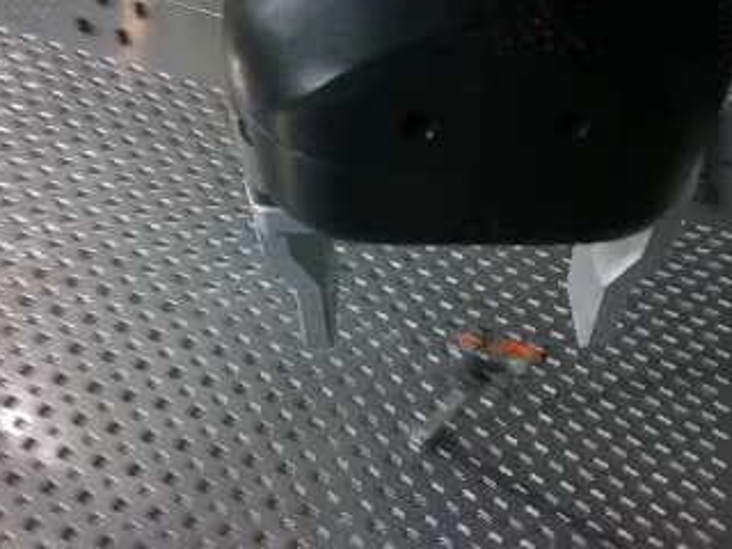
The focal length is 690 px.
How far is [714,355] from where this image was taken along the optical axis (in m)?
0.472

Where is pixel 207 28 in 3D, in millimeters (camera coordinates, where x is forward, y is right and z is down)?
(544, -120, -187)

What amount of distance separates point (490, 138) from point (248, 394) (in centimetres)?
36.7

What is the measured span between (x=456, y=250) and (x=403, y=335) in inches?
2.98

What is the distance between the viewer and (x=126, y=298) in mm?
442

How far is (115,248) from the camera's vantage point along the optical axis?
1.500 ft

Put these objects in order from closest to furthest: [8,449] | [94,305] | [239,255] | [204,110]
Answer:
[8,449], [94,305], [239,255], [204,110]

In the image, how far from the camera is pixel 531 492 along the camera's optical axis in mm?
418

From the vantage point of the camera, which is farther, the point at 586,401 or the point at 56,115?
the point at 56,115

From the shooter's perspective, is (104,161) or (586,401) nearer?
(586,401)

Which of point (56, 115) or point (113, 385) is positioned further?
point (56, 115)

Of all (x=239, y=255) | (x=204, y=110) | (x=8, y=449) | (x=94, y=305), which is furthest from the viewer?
(x=204, y=110)

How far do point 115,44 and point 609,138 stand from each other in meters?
0.518

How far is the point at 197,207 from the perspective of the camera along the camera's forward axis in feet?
1.562

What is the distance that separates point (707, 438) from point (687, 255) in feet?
0.448

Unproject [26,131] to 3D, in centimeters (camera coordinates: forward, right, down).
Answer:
(48.6, -22.8, -9.6)

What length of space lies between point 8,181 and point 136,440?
19.5cm

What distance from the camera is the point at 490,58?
70 millimetres

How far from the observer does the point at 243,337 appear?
441 millimetres

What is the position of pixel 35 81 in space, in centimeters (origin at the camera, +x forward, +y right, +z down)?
(50.5, -23.0, -13.5)

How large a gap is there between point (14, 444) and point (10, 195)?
0.163 meters

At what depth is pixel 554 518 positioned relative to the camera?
0.412 m

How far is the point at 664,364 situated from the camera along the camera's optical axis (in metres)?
0.465
